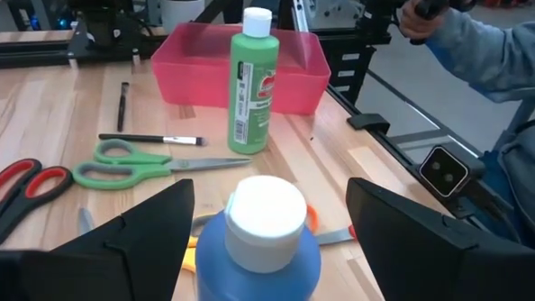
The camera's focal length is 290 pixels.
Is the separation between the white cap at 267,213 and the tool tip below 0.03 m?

Yes

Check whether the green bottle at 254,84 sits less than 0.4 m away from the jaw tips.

Yes

